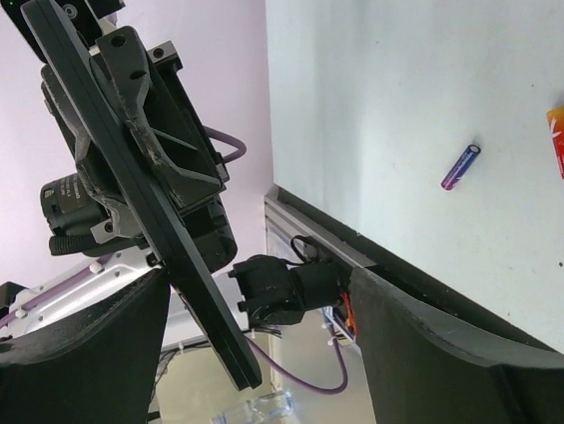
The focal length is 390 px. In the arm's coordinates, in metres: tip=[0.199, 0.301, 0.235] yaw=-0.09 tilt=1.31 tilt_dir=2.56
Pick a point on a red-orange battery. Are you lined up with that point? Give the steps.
Red-orange battery: at (559, 117)
Where the gripper would land if it went straight down: (259, 273)
Offset right in the picture ≈ -0.050 m, after correcting for the viewing angle (in raw pixels, the point is right of the landing spot)
Offset up in the picture ≈ 0.043 m
Picture right, in the arm's axes = (cos(yaw), sin(yaw)) = (cos(-0.09), sin(-0.09)) = (0.996, -0.090)
Picture up, in the arm's axes = (-sin(yaw), cos(yaw)) = (0.090, 0.996)
Move = offset right × picture right + offset up × picture up = -0.050 × (0.996, -0.090) + 0.043 × (0.090, 0.996) = (-0.046, 0.047) m
Goal = tip + move = (0.199, 0.301) + (-0.046, 0.047) = (0.153, 0.348) m
Distance to move = √((-0.046)² + 0.047²) = 0.066 m
Lined up (within 0.02 m)? 0.066 ≥ 0.02, so no
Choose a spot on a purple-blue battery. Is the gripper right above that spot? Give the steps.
Purple-blue battery: at (472, 151)
Where the gripper would land if it went straight down: (259, 273)
Offset right in the picture ≈ -0.106 m, after correcting for the viewing angle (in raw pixels, the point is right of the landing spot)
Offset up in the picture ≈ 0.010 m
Picture right, in the arm's axes = (cos(yaw), sin(yaw)) = (cos(-0.09), sin(-0.09)) = (0.996, -0.090)
Picture up, in the arm's axes = (-sin(yaw), cos(yaw)) = (0.090, 0.996)
Move = offset right × picture right + offset up × picture up = -0.106 × (0.996, -0.090) + 0.010 × (0.090, 0.996) = (-0.105, 0.019) m
Goal = tip + move = (0.199, 0.301) + (-0.105, 0.019) = (0.094, 0.320) m
Distance to move = √((-0.105)² + 0.019²) = 0.107 m
Lined up (within 0.02 m)? 0.107 ≥ 0.02, so no
